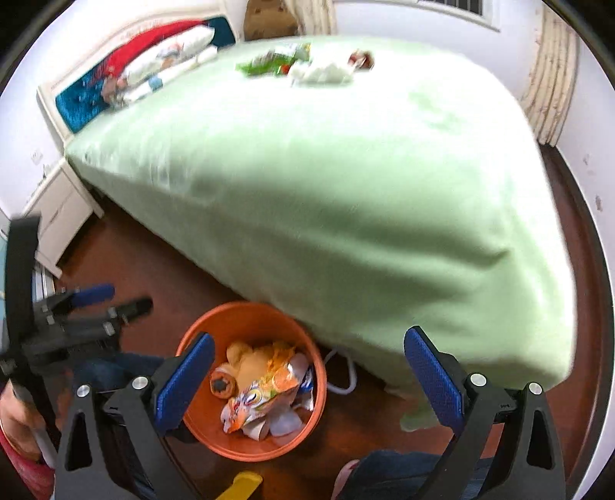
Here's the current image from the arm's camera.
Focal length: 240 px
Depth reading at the dark wooden floor seen at (127, 262)? Measure in cm. Return JSON. -> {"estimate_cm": 81.5}
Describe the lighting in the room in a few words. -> Bright, with daylight-like illumination
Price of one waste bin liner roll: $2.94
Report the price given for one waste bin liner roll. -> $2.94
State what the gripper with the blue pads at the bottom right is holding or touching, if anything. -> It isn't holding anything; its blue-padded jaws are open and empty.
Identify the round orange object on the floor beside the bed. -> It is an open plastic tub or bin with rubbish in it.
